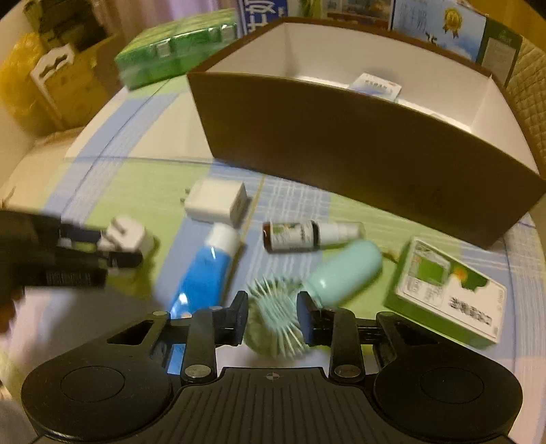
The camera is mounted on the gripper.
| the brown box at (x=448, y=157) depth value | 15 cm |
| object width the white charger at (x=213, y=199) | 6 cm |
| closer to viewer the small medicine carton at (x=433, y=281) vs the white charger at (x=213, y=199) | The small medicine carton |
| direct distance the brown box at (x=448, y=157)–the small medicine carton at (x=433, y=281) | 10 cm |
